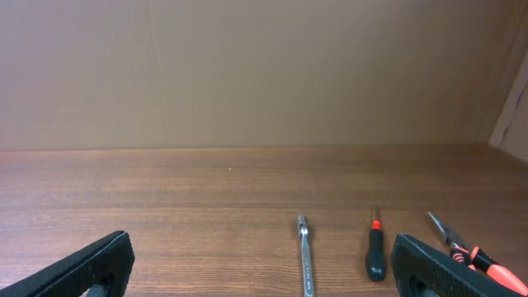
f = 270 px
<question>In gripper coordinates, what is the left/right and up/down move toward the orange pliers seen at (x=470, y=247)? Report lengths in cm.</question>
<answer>27.0 centimeters to the right and 18.9 centimeters down</answer>
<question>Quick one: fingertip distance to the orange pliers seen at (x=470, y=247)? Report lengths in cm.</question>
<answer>38.1 centimeters</answer>
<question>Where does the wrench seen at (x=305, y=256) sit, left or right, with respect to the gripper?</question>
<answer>right</answer>
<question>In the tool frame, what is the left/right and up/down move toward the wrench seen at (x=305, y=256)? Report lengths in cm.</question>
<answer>5.3 centimeters to the right and 18.6 centimeters down</answer>
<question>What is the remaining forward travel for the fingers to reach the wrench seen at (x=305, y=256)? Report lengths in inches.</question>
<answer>6.7 inches</answer>
